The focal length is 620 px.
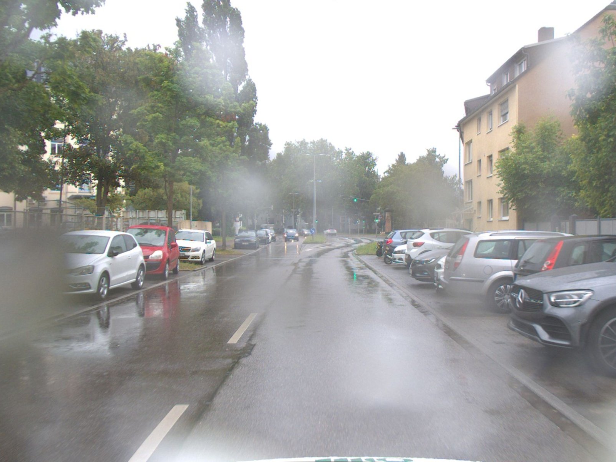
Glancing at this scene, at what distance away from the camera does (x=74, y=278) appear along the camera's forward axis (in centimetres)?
1310

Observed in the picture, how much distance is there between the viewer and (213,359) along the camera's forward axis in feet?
24.1

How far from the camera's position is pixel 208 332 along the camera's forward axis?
367 inches

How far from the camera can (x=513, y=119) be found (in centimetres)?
3349

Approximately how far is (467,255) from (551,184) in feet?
63.4

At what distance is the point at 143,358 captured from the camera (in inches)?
293

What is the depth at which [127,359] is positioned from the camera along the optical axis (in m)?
7.42

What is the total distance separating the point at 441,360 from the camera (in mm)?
7241

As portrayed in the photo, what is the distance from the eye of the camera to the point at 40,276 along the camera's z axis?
42.8ft

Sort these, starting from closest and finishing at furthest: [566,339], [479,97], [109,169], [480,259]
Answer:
[566,339]
[480,259]
[109,169]
[479,97]

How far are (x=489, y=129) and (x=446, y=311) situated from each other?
97.2 ft

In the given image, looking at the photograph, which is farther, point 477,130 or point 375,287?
point 477,130

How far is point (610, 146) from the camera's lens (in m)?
21.3

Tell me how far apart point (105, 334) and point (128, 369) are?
285 inches

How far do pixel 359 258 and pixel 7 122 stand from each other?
19.1m

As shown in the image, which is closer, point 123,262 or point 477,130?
point 123,262

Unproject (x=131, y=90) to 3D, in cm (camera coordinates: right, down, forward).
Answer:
(-1039, -789, 3691)

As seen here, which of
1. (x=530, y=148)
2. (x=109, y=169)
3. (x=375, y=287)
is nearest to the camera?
(x=375, y=287)

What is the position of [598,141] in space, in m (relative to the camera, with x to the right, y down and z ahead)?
(10.85, -3.19, 22.80)

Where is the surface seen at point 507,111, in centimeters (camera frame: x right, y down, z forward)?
(1145, -654, 3525)

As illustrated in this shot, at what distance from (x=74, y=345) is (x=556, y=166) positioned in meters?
22.9

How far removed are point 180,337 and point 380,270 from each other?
14199 mm

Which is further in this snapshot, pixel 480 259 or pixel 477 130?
pixel 477 130
